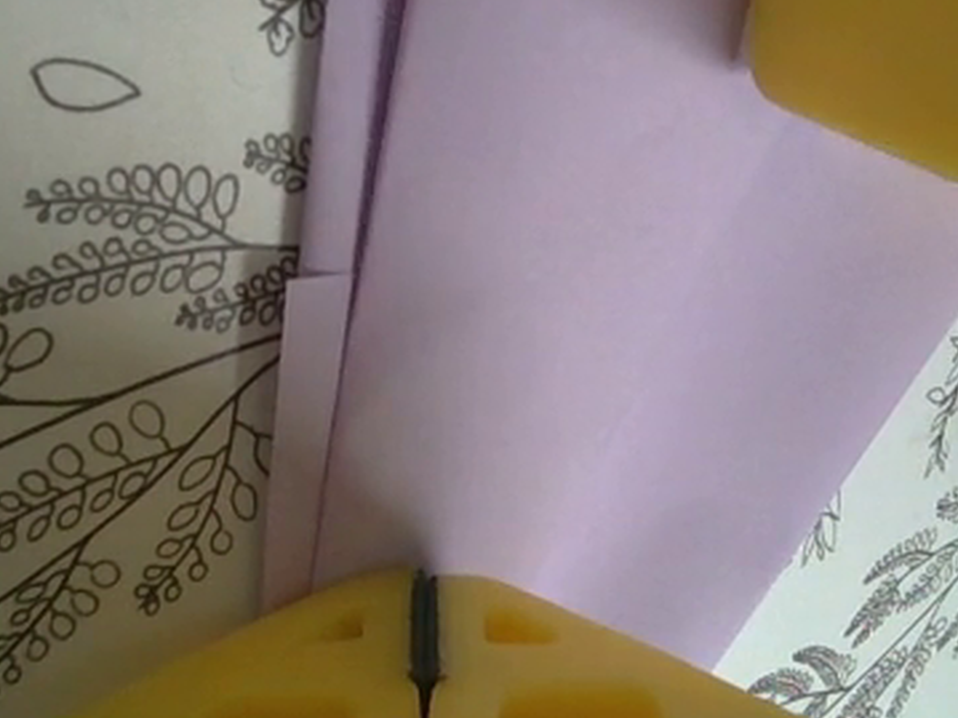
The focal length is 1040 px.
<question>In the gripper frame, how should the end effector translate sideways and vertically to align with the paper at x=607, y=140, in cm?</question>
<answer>It's 1.6 cm to the right and 4.1 cm up in the gripper's frame.</answer>
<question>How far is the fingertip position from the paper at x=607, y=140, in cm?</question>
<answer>My estimate: 4.7 cm.</answer>
